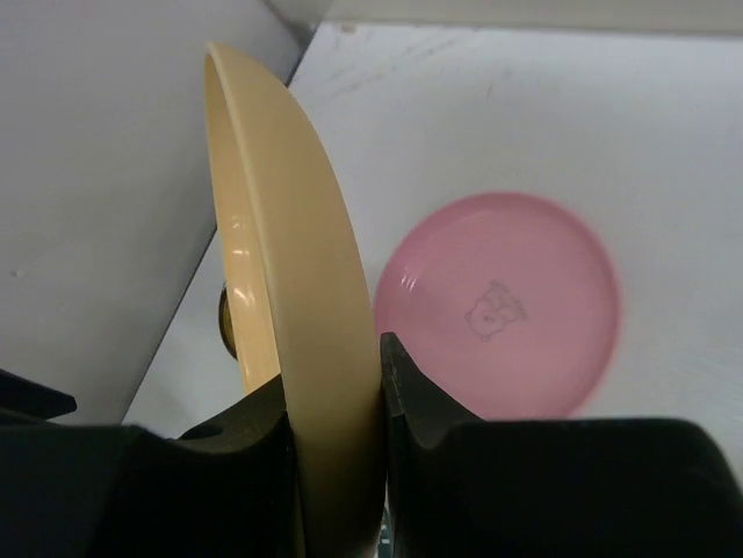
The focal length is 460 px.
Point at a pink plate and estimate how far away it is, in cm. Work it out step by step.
Location: (499, 291)
Edges: (417, 228), (600, 377)
Span in pixels = √((600 - 417)² + (377 - 228)²) = 236 px
Physical span ≈ 19.4 cm
Depth = focal length × physical span / span in pixels = 460 × 19.4 / 236 = 37.8 cm
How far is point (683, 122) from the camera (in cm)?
33.4
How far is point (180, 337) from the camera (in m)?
0.586
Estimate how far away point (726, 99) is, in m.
0.323
